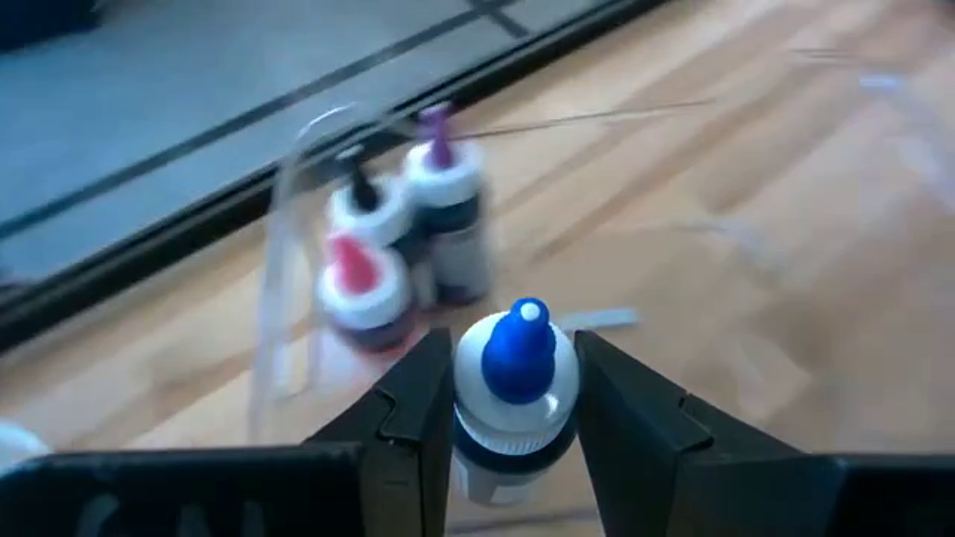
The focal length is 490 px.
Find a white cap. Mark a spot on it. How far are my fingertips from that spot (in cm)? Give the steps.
Where the fingertips would meet: at (525, 356), depth ≈ 11.0 cm
White cap: at (442, 187), depth ≈ 18.9 cm
Ahead = object depth - fingertip depth = 18.9 - 11.0 = 7.9 cm
Right of the fingertips ≈ -2.5 cm
Down from the fingertips ≈ -5.2 cm
Total distance = √(ahead² + right² + down²) = √(7.9² + (-2.5)² + (-5.2)²) = 9.8 cm
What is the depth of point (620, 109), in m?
0.35
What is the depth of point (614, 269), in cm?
28.0
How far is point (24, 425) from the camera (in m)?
0.25
